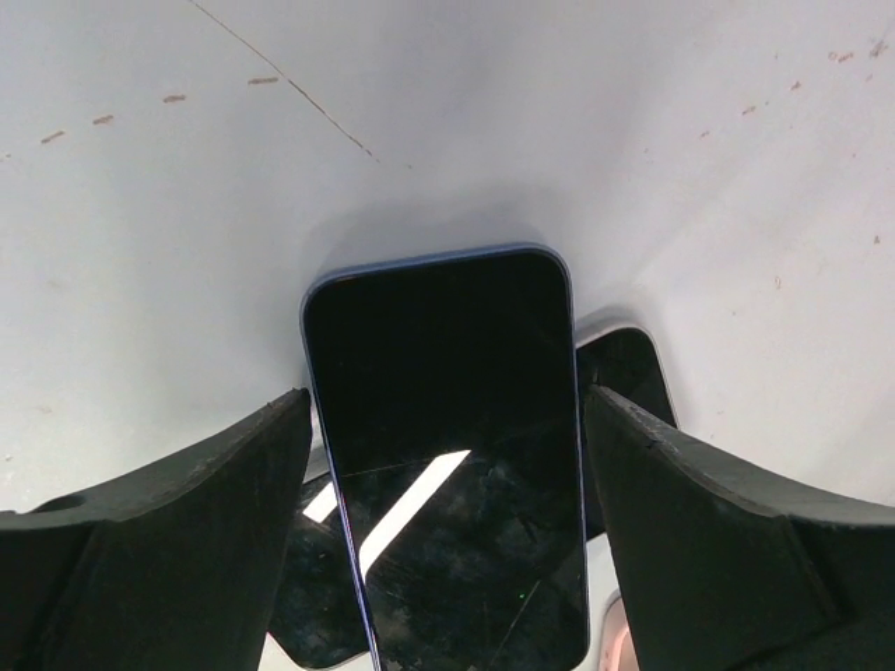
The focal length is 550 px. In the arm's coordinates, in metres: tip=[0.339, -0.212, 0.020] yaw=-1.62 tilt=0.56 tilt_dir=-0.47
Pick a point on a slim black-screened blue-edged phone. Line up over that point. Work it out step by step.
Slim black-screened blue-edged phone: at (448, 491)
Where the gripper would land: (445, 404)
Error right in the picture ≈ 0.000 m
Error up in the picture ≈ -0.027 m
Picture right, in the arm's axes = (cos(yaw), sin(yaw)) = (cos(-1.62), sin(-1.62)) = (-0.049, -0.999)
Picture up, in the arm's axes = (-sin(yaw), cos(yaw)) = (0.999, -0.049)
Move = error right × picture right + error up × picture up = 0.000 × (-0.049, -0.999) + (-0.027) × (0.999, -0.049) = (-0.027, 0.001) m
Goal = tip + move = (0.339, -0.212) + (-0.027, 0.001) = (0.312, -0.211) m
Distance to move = √((-0.027)² + 0.001²) = 0.027 m
Lined up before the move (within 0.02 m)? 0.027 ≥ 0.02, so no
